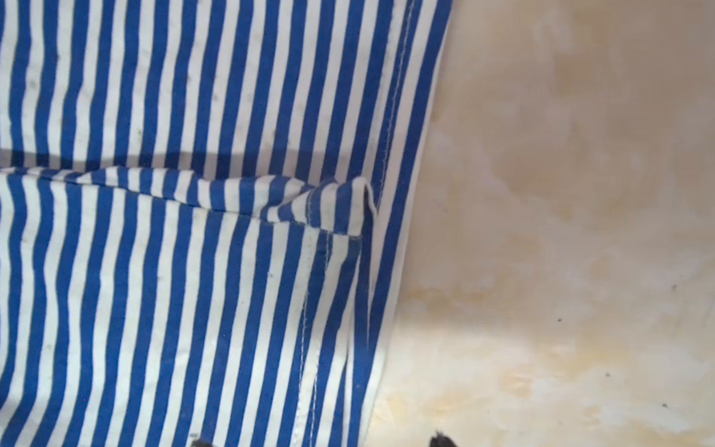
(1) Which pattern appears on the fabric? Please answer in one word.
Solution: Stripes
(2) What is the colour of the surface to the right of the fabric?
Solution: The surface is a mottled beige.
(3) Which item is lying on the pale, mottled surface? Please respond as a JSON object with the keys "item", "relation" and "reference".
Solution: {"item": "fabric", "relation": "on", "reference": "pale mottled surface"}
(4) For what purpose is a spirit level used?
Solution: Checking whether a surface is level
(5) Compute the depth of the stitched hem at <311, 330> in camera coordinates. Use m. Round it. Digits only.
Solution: 0.14
